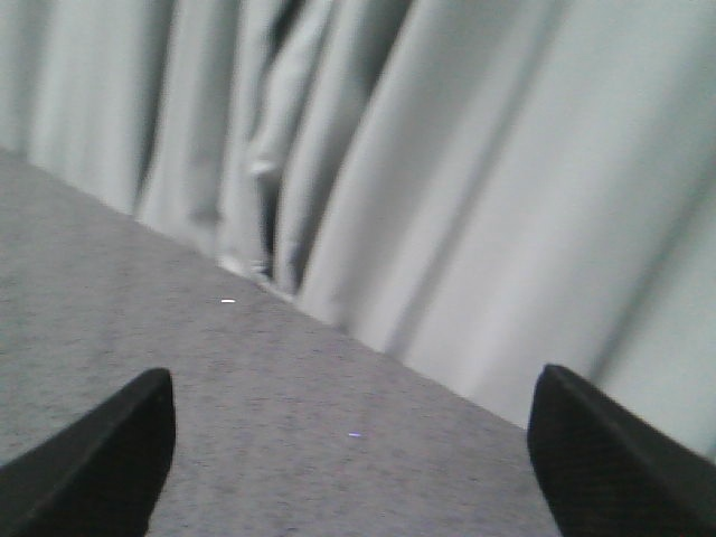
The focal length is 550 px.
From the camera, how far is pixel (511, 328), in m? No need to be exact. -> Approximately 0.48 metres.
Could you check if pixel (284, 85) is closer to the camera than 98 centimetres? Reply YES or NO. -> YES.
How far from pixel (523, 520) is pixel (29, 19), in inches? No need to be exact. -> Approximately 28 inches.
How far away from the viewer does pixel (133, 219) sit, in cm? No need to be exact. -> Approximately 64 centimetres.
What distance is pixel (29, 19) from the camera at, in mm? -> Approximately 630 millimetres.
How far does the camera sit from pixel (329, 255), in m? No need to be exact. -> Approximately 0.53 metres.
